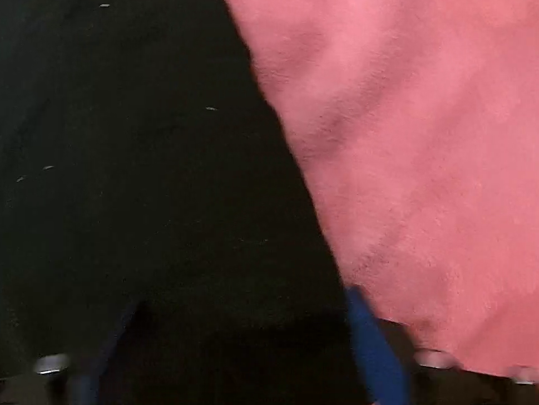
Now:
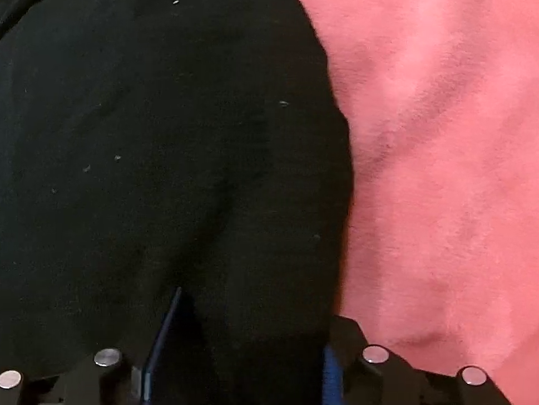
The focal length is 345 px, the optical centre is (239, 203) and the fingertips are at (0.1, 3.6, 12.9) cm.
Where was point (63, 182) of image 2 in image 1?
[2, 192]
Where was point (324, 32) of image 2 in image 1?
[248, 31]
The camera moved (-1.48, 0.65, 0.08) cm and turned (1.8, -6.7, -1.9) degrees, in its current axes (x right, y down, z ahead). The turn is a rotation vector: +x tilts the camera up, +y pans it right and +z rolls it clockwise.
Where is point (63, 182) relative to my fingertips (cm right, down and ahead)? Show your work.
Match in image 1: (2, 192)
Lens distortion: large, but it has little effect on this depth
Corrected for the turn = (2, 192) rotated by (-1.8, 6.7, 1.9) degrees = (58, 197)
Parallax in y = 197 - 182 = 15 px
Pixels from centre = 197 - 203 = -6 px
Depth = (focal length · move down - pixels from centre · move ahead) / parallax = (345 · 0.65 - (-6) · 0.08) / 15 = (224.25 - (-0.48)) / 15 = 224.73 / 15 = 15.0 cm
Right of the camera ≈ -8.5 cm
Down from the camera ≈ -1.0 cm
Offset = (right, down, depth) - fingertips = (-8.5, -1.0, 15.0) - (0.1, 3.6, 12.9) = (-8.6, -4.6, 2.1) cm
Would the fingertips close on that exact spot? no
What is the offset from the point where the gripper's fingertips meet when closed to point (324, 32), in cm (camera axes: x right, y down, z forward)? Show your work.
Match in image 1: (248, 31)
Lens distortion: too large to triangulate
Depth by eye ≈ 13.7 cm
Right of the camera ≈ 3.8 cm
Down from the camera ≈ -7.6 cm
Offset = (right, down, depth) - fingertips = (3.8, -7.6, 13.7) - (0.1, 3.6, 12.9) = (3.7, -11.2, 0.8) cm
Would the fingertips close on that exact spot? no
